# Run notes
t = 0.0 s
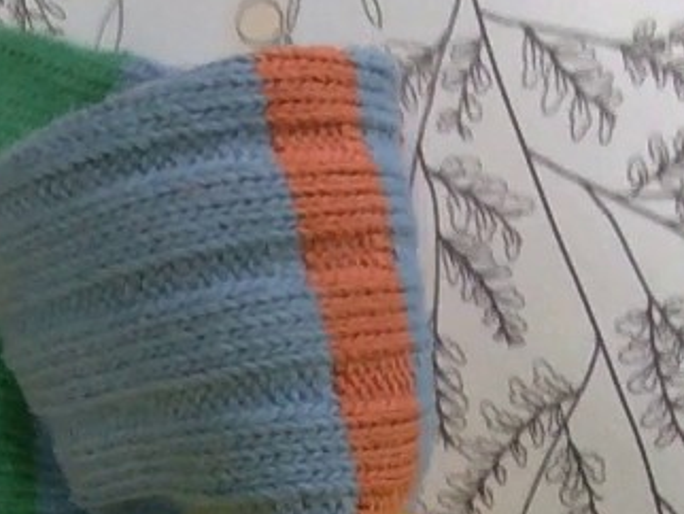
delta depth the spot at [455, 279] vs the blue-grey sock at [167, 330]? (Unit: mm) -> by 39mm
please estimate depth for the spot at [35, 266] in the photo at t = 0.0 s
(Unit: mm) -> 81mm from the camera.
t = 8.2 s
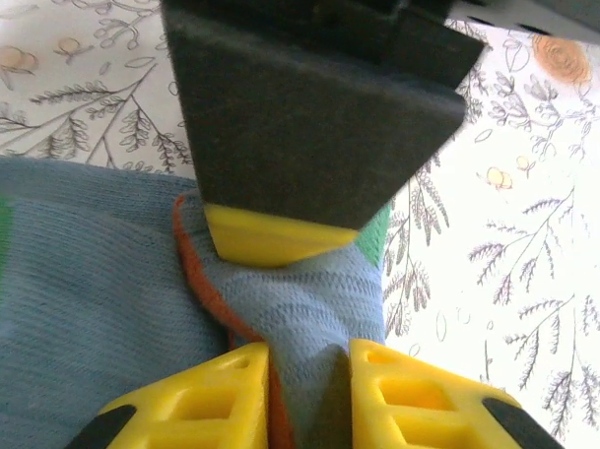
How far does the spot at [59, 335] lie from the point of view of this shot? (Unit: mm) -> Approximately 106mm.
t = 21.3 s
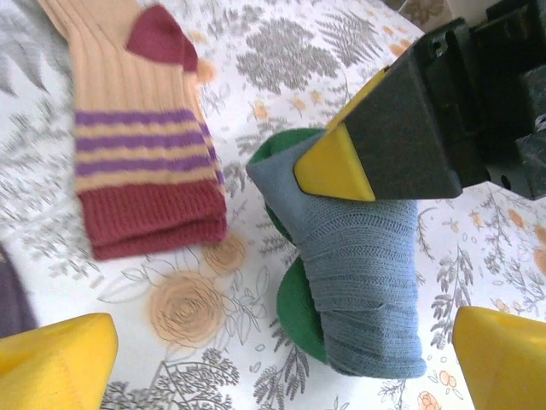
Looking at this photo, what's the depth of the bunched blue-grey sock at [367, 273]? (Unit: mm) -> Estimated at 145mm.
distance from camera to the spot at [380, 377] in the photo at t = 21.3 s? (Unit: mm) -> About 140mm.
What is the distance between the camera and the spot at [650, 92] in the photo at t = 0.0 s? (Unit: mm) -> That's 114mm.
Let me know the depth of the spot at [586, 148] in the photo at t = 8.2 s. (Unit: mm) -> The depth is 199mm.
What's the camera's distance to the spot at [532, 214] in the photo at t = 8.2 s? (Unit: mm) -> Estimated at 174mm.
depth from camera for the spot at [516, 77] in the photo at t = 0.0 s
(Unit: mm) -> Depth: 115mm.
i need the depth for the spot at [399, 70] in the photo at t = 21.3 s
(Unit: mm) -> Roughly 122mm.
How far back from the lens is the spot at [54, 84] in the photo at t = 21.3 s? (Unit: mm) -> 229mm from the camera.
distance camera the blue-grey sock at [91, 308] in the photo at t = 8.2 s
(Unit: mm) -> It's 111mm away.
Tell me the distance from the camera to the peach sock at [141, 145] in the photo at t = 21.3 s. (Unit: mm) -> 214mm.
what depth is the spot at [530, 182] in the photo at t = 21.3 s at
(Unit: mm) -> Maybe 114mm.
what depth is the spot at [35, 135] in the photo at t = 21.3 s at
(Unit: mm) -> I'd say 204mm.
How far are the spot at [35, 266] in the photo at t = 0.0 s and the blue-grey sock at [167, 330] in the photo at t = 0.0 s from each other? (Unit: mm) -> 17mm or so.
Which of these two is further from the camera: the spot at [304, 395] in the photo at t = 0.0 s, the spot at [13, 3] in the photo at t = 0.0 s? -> It's the spot at [13, 3] in the photo at t = 0.0 s.
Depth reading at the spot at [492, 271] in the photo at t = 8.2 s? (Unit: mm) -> Depth: 157mm.
